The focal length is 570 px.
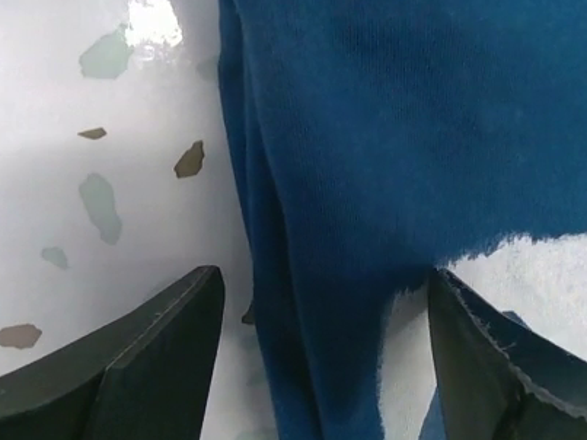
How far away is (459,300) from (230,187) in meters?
0.067

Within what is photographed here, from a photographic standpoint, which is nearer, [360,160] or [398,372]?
[360,160]

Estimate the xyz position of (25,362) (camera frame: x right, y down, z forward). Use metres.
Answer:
(-0.064, 0.034, 0.146)

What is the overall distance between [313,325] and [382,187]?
3.8cm

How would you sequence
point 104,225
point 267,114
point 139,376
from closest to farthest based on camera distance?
1. point 139,376
2. point 267,114
3. point 104,225

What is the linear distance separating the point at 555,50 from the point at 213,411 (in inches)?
5.34

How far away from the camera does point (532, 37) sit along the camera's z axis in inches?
5.14

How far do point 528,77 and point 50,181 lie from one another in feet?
0.383

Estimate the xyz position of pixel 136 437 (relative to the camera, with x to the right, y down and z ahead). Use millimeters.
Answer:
(-24, 33, 92)

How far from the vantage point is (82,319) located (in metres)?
0.148

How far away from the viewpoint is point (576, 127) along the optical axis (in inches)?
5.64

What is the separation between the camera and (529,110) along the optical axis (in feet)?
0.450

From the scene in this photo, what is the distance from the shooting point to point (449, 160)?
0.449 ft

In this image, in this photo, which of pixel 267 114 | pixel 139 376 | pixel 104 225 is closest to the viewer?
pixel 139 376

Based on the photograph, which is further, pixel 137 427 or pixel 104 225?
pixel 104 225

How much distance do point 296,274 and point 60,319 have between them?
0.059 metres

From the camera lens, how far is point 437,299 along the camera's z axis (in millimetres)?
129

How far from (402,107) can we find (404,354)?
0.215ft

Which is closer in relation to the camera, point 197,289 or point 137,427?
point 137,427

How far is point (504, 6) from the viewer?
128 millimetres

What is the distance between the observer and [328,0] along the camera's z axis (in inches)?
4.71

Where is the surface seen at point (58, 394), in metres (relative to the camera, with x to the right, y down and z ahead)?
(-0.029, 0.021, 0.075)

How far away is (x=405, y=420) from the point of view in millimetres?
157
